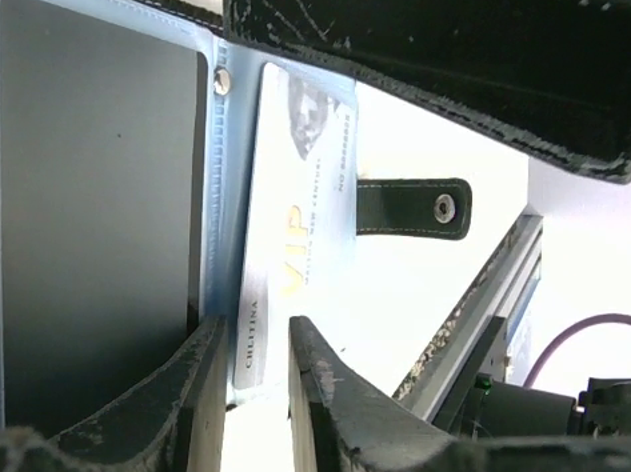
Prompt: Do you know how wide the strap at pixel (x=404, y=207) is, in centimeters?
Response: 1.9

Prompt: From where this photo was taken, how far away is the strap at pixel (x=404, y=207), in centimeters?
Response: 19.4

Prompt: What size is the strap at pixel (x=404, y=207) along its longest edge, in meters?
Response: 0.038

